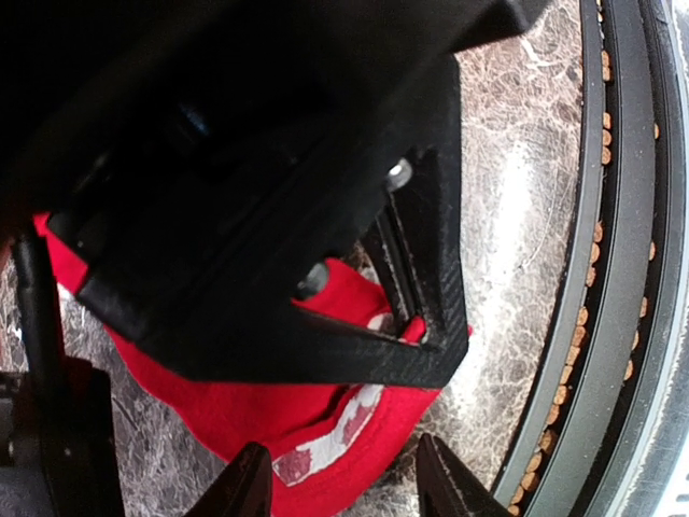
(1) Which sits in front relative to the camera, the surface at [484, 125] or the surface at [371, 375]?
a: the surface at [371, 375] b: the surface at [484, 125]
Solution: a
(2) how far away is the surface at [557, 262] from the camera in this shot
a: 48 centimeters b: 97 centimeters c: 12 centimeters d: 23 centimeters
Solution: c
(3) From where this photo was taken, how far away is the surface at [558, 283]?
a: 18 centimeters b: 11 centimeters
Solution: b
(4) Ranking the surface at [594, 143] and the surface at [454, 256] by distance from the camera, which comes out farther?
a: the surface at [454, 256] b: the surface at [594, 143]
Solution: b
(5) Find the distance between the surface at [235, 405] and the camera.
a: 39 centimeters b: 26 centimeters c: 17 centimeters d: 11 centimeters
Solution: d
